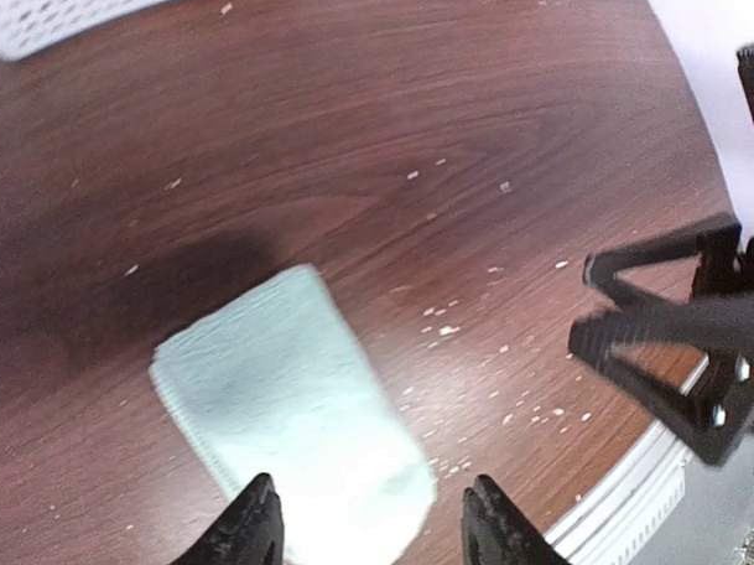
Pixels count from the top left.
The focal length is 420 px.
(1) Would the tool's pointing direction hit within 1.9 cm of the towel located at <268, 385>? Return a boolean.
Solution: False
